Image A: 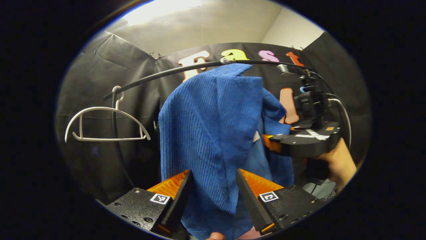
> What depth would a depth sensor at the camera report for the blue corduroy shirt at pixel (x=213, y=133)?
0.133 m.
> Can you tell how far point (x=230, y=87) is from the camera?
0.142 m.
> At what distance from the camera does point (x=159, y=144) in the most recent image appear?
0.636 m.
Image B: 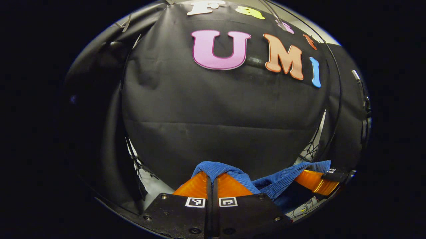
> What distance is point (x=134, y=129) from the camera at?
0.409 m.
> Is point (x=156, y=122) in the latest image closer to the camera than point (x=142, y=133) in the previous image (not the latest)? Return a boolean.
False
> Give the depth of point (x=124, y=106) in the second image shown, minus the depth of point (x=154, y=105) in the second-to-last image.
-0.237 m.
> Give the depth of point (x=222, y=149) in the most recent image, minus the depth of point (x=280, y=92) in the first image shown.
-0.144 m.
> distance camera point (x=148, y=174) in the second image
0.714 m.
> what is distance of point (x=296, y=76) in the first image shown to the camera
0.638 m.
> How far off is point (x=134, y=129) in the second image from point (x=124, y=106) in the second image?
0.143 m.
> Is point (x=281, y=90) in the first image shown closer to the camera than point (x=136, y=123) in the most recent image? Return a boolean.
False
